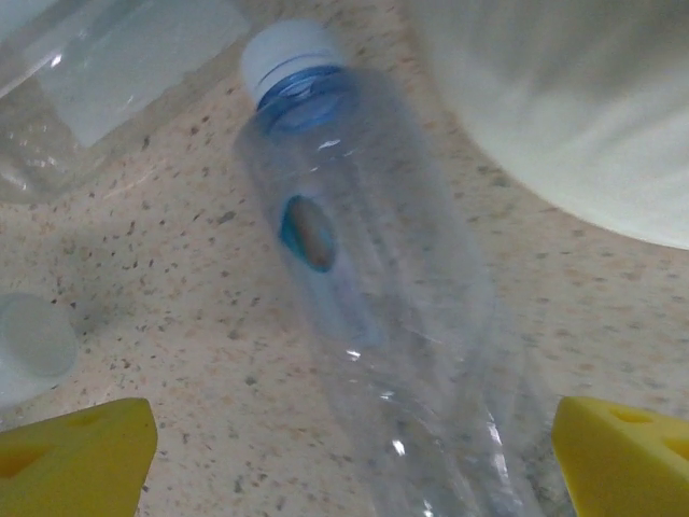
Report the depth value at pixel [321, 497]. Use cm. 14.3
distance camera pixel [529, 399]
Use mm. 140
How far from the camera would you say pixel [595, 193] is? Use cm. 11.6
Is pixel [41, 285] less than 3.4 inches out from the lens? nope
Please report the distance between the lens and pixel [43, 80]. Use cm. 12.4
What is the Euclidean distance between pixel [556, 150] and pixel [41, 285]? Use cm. 18.9
